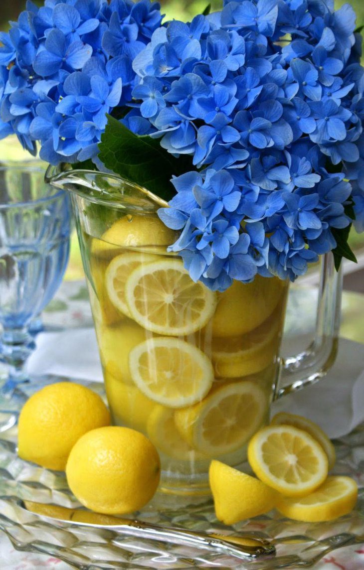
### The glass pitcher lip at (104,195) — depth, in centimetres? No need to be exact.
72 centimeters or so.

### distance from camera to the clear glass pitcher at (184,333), in centimetres? No need to be exact.
Approximately 75 centimeters.

### Which sits in front relative to the camera, the green leaf at (141,159) or the pitcher handle at (322,339)?
Should be the green leaf.

### How far away does the lemon slice at (224,418) sit from the point where this was shot, in centimetres? No need to be exact.
That's 78 centimeters.

### How far back from the lens is the spot at (198,147), in centimetres? No need to be exact.
66 centimeters from the camera.

